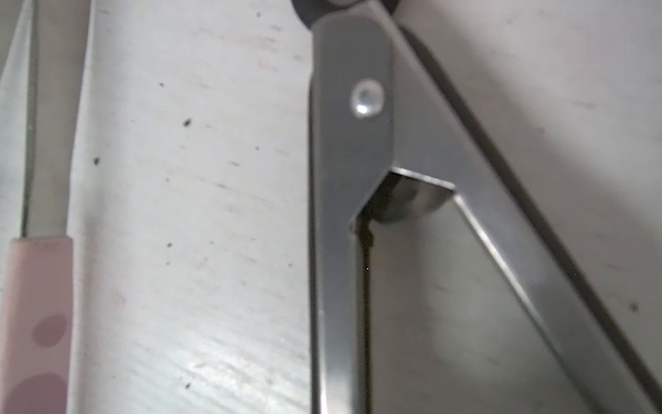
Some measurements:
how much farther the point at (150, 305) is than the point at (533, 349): 3 centimeters
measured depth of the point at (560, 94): 8 centimeters
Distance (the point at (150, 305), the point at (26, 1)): 8 centimeters
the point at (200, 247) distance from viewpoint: 11 centimeters
